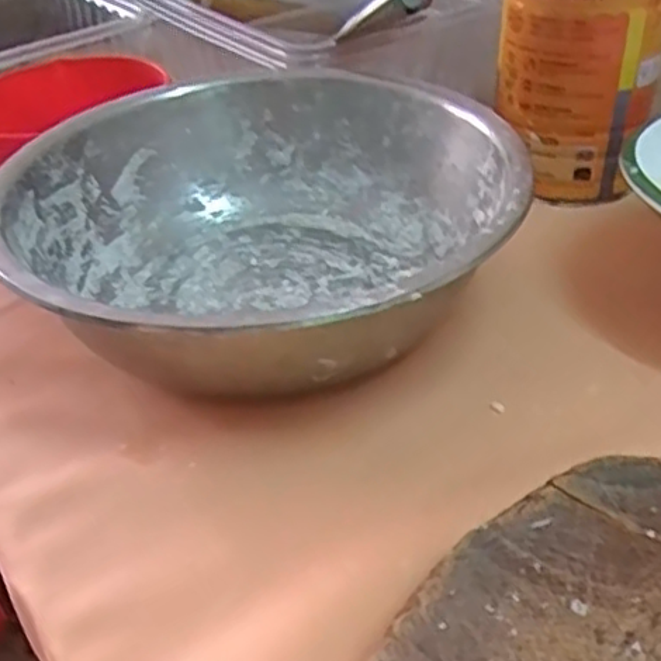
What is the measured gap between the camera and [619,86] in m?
0.605

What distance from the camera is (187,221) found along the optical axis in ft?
2.123

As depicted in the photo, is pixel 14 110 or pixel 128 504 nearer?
pixel 128 504

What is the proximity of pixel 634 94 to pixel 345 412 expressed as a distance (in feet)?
1.170

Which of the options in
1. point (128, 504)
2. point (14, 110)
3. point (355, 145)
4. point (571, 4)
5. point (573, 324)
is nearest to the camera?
point (128, 504)

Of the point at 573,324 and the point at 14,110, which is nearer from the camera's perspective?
the point at 573,324

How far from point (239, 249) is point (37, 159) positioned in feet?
0.534

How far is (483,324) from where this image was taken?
1.722 ft

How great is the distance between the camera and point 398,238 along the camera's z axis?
623mm

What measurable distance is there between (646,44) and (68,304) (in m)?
0.466

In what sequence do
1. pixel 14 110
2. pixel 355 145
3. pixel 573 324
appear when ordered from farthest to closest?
1. pixel 14 110
2. pixel 355 145
3. pixel 573 324

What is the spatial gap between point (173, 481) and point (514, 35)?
42.9 centimetres

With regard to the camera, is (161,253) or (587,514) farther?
(161,253)

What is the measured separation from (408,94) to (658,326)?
9.63 inches

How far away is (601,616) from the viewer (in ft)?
1.051

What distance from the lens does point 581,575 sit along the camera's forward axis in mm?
335

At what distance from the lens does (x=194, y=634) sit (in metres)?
0.364

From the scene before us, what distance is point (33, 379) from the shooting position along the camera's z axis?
515 millimetres

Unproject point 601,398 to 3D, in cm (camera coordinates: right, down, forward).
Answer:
(15.8, 4.0, 47.2)

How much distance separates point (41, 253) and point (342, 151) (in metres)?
0.257

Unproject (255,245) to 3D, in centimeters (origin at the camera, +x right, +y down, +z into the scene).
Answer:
(-5.9, -6.7, 62.9)

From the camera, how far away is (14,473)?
17.75 inches

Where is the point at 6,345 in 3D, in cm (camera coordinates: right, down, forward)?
(-22.1, 1.0, 54.1)
